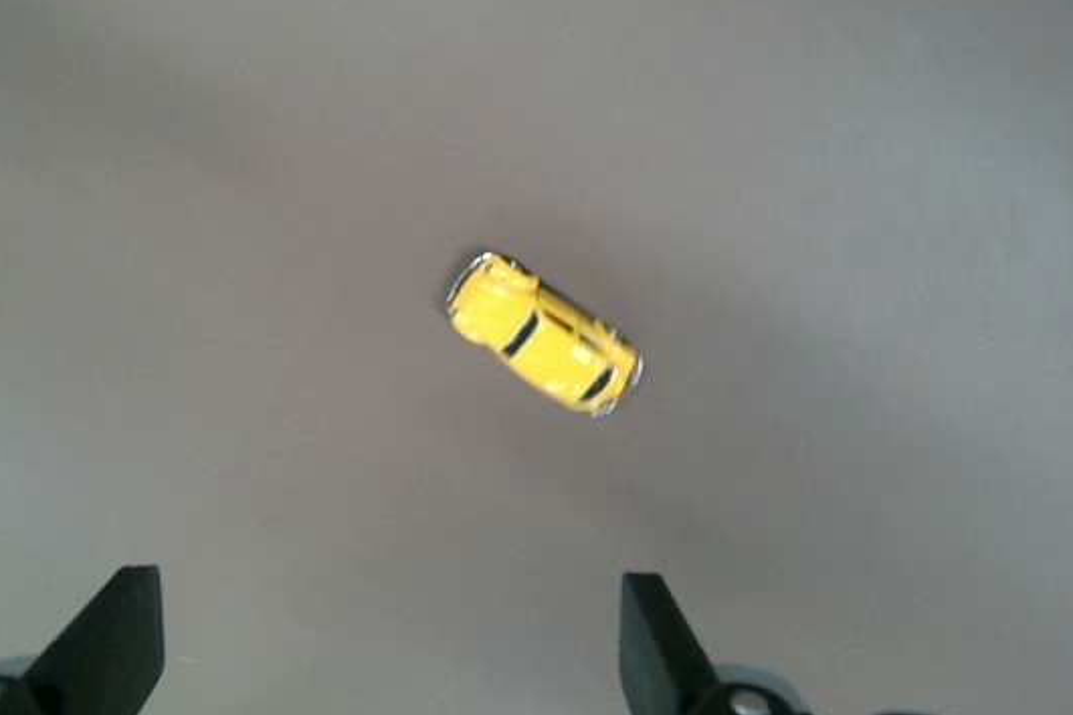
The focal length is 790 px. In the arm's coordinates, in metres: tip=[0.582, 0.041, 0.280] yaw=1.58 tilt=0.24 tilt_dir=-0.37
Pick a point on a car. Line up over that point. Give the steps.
Car: pixel (540, 336)
Going straight down, the gripper lands at: (468, 245)
Error right in the picture ≈ 0.039 m
Error up in the picture ≈ -0.039 m
Picture right, in the arm's axes = (cos(yaw), sin(yaw)) = (cos(1.58), sin(1.58)) = (-0.009, 1.000)
Picture up, in the arm's axes = (-sin(yaw), cos(yaw)) = (-1.000, -0.009)
Move = error right × picture right + error up × picture up = 0.039 × (-0.009, 1.000) + (-0.039) × (-1.000, -0.009) = (0.039, 0.039) m
Goal = tip + move = (0.582, 0.041) + (0.039, 0.039) = (0.621, 0.080) m
Length of the move = √(0.039² + 0.039²) = 0.055 m
Lined up before moving (within 0.02 m)? 0.055 ≥ 0.02, so no
